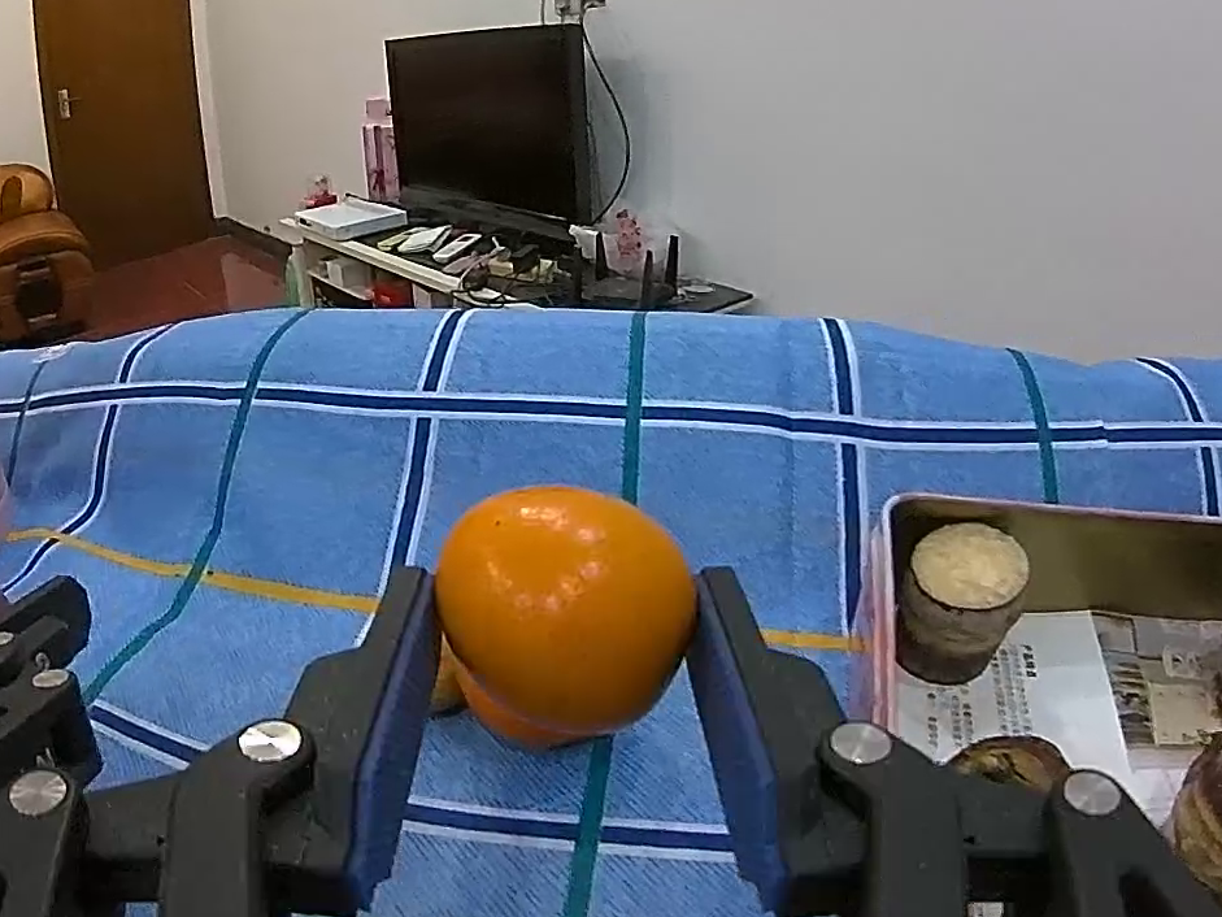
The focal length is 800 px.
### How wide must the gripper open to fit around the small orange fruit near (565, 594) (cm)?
Roughly 3.7 cm.

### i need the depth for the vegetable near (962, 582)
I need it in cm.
It's 20.4 cm away.

